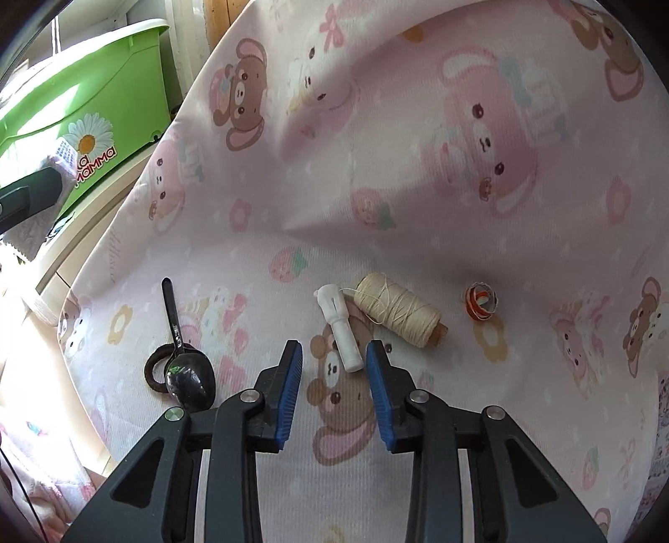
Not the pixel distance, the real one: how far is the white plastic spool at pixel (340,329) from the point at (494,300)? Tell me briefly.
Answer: Around 99mm, point to point.
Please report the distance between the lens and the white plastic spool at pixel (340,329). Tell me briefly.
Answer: Its depth is about 137mm.
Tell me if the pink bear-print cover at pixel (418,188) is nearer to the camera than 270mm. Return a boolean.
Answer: True
